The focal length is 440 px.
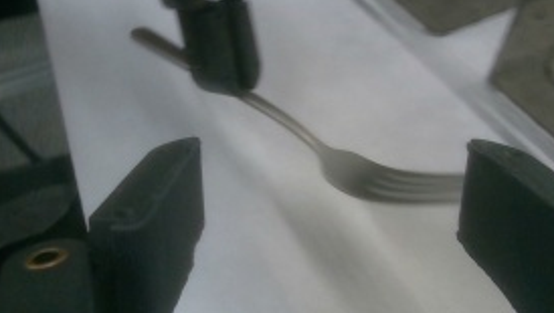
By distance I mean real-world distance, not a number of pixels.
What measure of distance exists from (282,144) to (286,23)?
112 millimetres

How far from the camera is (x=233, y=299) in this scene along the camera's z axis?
0.20m

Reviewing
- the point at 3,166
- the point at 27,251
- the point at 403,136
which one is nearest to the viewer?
the point at 27,251

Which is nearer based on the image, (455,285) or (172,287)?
(172,287)

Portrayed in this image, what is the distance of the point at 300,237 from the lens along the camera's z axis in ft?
0.70

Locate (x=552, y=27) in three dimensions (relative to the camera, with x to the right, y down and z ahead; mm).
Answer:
(139, -65, 213)

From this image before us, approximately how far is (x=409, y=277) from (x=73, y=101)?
21.9 cm

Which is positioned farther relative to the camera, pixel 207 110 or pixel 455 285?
pixel 207 110

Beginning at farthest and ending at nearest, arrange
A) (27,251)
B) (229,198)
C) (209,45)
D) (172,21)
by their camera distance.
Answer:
(172,21) > (229,198) > (209,45) > (27,251)

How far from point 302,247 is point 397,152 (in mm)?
78

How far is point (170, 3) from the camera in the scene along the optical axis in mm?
174

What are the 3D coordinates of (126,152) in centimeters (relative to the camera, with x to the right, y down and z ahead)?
(-8.4, -0.3, 24.8)

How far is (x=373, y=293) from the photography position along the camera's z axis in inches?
7.66

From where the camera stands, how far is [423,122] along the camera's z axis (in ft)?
0.83

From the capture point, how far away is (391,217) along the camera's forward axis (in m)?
0.22

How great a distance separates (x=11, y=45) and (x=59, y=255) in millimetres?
1589

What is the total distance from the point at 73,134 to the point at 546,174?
244 mm

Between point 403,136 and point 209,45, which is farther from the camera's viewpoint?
point 403,136

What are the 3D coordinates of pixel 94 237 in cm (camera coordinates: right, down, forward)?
(-2.8, 1.2, 6.8)

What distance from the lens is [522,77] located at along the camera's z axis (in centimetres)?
24.3

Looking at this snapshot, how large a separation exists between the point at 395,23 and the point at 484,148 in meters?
0.24

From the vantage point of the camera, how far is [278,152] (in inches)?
9.60

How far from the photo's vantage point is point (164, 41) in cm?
30.4
